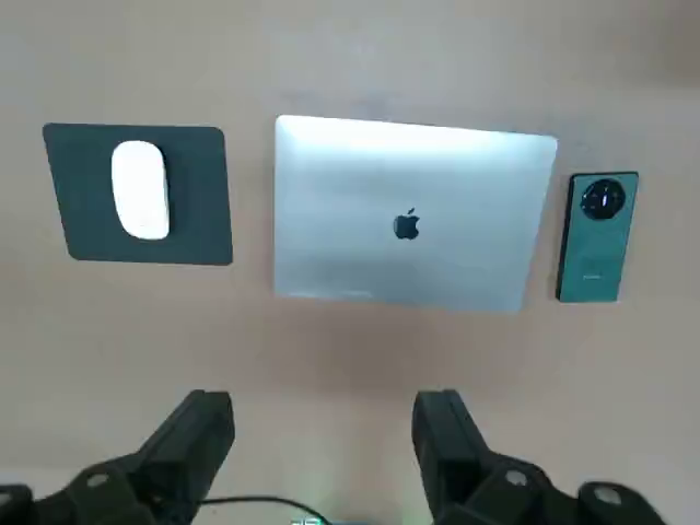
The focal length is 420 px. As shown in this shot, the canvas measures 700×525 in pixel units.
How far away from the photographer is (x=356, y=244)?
0.504 m

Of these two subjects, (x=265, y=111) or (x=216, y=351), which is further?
(x=216, y=351)

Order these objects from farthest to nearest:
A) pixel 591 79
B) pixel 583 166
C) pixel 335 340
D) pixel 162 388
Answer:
pixel 162 388 → pixel 335 340 → pixel 583 166 → pixel 591 79

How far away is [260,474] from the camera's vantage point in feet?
2.089

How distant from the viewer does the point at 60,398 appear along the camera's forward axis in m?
0.605

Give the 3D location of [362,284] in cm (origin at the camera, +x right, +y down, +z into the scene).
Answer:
(1.1, 2.2, 52.3)

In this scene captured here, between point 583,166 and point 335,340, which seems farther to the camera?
point 335,340

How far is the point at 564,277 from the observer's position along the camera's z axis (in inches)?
20.01

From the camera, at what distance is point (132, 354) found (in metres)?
0.574

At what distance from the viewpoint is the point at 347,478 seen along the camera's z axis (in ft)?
2.081

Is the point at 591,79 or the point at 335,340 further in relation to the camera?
the point at 335,340

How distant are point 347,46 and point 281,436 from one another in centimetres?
51.7

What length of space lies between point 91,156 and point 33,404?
1.265 ft

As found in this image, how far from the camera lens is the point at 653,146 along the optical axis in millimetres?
462

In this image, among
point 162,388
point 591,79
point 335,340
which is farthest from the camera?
point 162,388

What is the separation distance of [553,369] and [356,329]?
26.9 centimetres

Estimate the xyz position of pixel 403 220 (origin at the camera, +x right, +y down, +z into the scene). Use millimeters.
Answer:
(58, -54, 492)

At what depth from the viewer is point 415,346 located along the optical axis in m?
0.554

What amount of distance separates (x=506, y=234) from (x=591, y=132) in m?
0.140

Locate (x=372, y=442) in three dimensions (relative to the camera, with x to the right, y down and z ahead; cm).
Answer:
(2.7, 25.4, 61.0)

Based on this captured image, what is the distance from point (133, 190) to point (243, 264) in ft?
0.487

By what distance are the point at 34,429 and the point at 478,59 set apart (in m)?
0.783

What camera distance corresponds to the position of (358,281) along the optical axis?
0.521 meters
